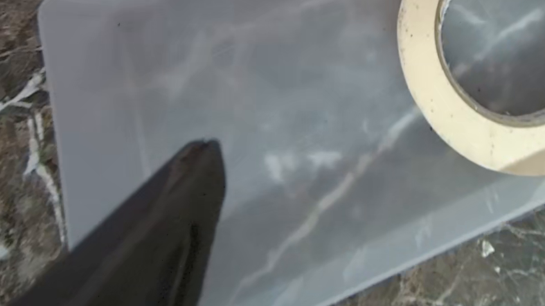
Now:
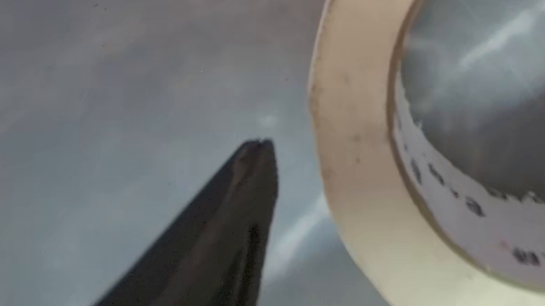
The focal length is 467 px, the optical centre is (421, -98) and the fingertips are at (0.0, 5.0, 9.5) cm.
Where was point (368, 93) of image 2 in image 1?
[427, 14]
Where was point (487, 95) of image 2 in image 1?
[513, 54]
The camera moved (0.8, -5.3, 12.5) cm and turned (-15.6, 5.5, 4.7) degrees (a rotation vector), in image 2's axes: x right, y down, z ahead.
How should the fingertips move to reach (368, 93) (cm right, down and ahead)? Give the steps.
Same point in image 1: (427, 14)
Lens distortion: small
Corrected for the turn = (427, 14) rotated by (15.6, -5.5, -4.7) degrees = (386, -114)
Shift in y = -114 - 93 = -207 px
Pixels from centre = -114 - (-98) = -16 px
Depth = (focal length * move down - pixels from centre * move ahead) / shift = (467 * (-5.3) - (-16) * 12.5) / (-207) = (-2475.1 - (-200)) / (-207) = -2275.1 / (-207) = 11.0 cm
Right of the camera ~ -1.2 cm
Down from the camera ~ 4.2 cm
Offset = (right, down, depth) - fingertips = (-1.2, 4.2, 11.0) - (0.0, 5.0, 9.5) = (-1.2, -0.8, 1.5) cm
Between the fingers? no
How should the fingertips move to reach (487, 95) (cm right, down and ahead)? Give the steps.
Same point in image 1: (513, 54)
Lens distortion: small
Corrected for the turn = (513, 54) rotated by (15.6, -5.5, -4.7) degrees = (470, -85)
Shift in y = -85 - 95 = -180 px
Pixels from centre = -85 - (-98) = 13 px
Depth = (focal length * move down - pixels from centre * move ahead) / shift = (467 * (-5.3) - 13 * 12.5) / (-180) = (-2475.1 - 162.5) / (-180) = -2637.6 / (-180) = 14.7 cm
Right of the camera ~ 2.1 cm
Down from the camera ~ 5.7 cm
Offset = (right, down, depth) - fingertips = (2.1, 5.7, 14.7) - (0.0, 5.0, 9.5) = (2.1, 0.7, 5.2) cm
Between the fingers? no
